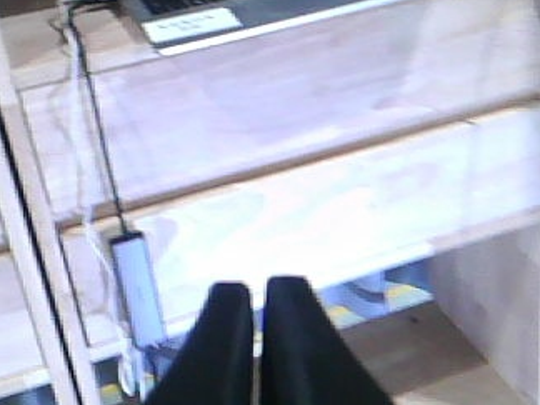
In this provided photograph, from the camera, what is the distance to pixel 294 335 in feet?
0.318

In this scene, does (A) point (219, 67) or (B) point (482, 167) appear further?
(B) point (482, 167)

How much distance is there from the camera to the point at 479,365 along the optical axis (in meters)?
1.292

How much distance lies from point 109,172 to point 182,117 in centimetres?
8.8

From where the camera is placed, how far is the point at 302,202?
87.9 centimetres

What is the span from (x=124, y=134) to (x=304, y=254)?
25.1 centimetres

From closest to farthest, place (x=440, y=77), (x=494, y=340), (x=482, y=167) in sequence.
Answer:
1. (x=440, y=77)
2. (x=482, y=167)
3. (x=494, y=340)

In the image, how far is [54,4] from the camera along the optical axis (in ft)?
2.893

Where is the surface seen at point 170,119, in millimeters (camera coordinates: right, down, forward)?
(-96, -80, 787)

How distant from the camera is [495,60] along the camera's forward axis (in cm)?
88.5

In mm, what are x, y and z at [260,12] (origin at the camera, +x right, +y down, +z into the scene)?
(-8, -175, 744)

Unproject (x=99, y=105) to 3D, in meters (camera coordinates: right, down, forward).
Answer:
(-0.159, -0.090, 0.756)

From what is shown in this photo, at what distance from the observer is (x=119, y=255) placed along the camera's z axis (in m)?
0.796

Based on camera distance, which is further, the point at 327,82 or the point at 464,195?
the point at 464,195

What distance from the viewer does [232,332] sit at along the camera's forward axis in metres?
0.100

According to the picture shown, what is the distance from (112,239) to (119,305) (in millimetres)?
87

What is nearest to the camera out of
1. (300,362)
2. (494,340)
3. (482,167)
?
(300,362)

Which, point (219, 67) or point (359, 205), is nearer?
point (219, 67)

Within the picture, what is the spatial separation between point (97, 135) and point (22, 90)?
8.0cm

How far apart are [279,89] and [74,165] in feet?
0.698

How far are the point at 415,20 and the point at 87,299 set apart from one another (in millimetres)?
438

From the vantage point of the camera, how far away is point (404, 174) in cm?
90.9

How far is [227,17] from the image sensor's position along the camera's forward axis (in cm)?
74.4
